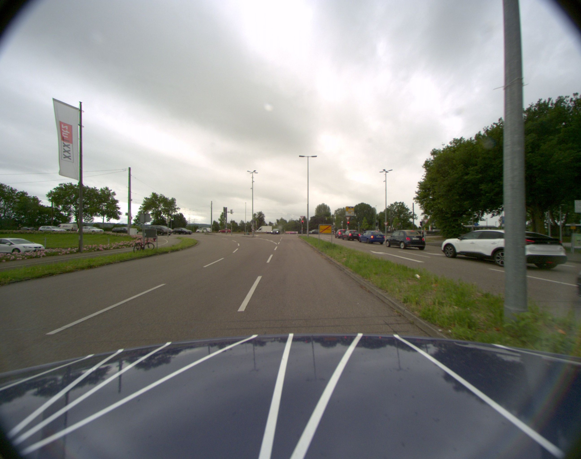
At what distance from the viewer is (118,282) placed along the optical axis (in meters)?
7.19

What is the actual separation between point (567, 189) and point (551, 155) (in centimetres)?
404

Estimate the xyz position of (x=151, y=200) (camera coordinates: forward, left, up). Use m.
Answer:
(72.67, 49.92, 11.10)

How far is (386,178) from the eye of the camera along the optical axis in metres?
43.4

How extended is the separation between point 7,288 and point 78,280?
1629 millimetres

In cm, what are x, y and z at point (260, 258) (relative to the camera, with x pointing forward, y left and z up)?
(1213, 186, -160)

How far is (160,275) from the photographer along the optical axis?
27.0ft

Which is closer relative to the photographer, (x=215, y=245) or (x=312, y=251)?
(x=312, y=251)

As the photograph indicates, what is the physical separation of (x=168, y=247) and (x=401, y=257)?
18766mm

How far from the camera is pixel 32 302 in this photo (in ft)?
17.5

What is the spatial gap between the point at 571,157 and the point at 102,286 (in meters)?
23.6

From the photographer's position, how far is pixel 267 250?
1636 cm

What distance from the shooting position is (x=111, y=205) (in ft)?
242

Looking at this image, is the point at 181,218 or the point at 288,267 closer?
the point at 288,267

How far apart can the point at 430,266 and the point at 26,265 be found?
62.5 feet

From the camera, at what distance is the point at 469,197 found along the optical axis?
20211 mm

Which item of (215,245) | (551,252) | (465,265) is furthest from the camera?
(215,245)

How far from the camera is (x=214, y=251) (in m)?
16.9

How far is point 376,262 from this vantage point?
8285 millimetres

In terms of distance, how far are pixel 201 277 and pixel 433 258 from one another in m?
11.6

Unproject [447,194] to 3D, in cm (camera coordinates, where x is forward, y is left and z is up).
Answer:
(1841, -1406, 338)

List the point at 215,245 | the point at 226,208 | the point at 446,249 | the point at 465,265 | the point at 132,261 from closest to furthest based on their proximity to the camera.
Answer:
the point at 465,265 → the point at 446,249 → the point at 132,261 → the point at 215,245 → the point at 226,208

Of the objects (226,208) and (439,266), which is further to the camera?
(226,208)
